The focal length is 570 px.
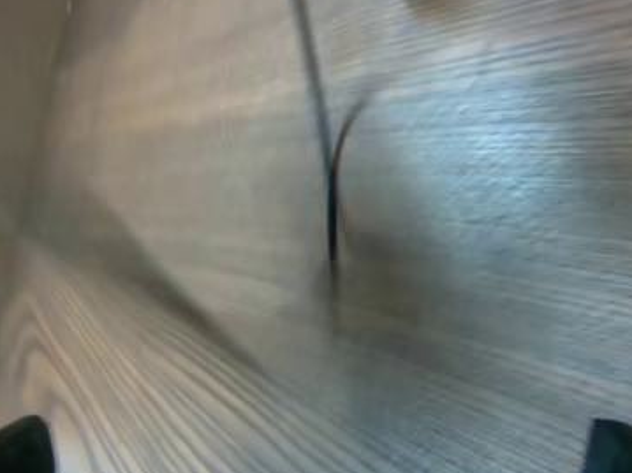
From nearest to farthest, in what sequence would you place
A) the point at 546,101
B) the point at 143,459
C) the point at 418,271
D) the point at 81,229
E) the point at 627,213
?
the point at 627,213
the point at 546,101
the point at 418,271
the point at 143,459
the point at 81,229

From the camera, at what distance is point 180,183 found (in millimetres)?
355

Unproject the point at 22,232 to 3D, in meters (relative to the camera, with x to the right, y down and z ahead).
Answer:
(-0.378, -0.005, 0.738)

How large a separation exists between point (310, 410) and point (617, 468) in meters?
0.142

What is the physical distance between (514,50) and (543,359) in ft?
0.303

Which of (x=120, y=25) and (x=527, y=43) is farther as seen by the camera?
(x=120, y=25)

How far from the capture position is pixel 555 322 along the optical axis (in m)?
0.145

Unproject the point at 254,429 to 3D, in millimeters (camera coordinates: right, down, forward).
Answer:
(-26, 83, 243)

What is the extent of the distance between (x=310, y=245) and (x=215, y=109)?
138 mm

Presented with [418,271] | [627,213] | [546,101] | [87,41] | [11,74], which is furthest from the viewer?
[11,74]

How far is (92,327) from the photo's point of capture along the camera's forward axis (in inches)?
17.38

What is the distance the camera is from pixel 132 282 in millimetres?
391

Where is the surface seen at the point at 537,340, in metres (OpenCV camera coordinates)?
(0.058, 0.027, 0.149)

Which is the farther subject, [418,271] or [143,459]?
[143,459]

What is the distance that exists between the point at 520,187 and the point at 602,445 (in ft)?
0.285

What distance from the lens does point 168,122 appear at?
0.392 metres

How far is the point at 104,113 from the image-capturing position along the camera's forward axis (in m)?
0.528

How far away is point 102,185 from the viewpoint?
485 mm

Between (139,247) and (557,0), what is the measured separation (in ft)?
1.003

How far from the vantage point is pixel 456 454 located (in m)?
0.162

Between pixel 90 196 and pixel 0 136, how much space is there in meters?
0.311

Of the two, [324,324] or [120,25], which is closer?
[324,324]

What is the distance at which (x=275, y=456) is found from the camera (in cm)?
22.9
